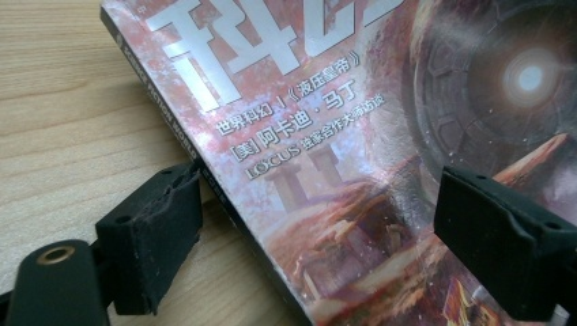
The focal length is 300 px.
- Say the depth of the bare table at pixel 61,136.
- 10 cm
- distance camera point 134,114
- 11 cm
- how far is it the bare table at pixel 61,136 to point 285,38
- 8 cm
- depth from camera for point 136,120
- 11 cm
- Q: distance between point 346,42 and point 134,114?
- 9 cm
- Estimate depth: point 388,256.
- 10 cm
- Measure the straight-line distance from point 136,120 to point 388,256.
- 10 cm
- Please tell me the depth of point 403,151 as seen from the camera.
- 11 cm
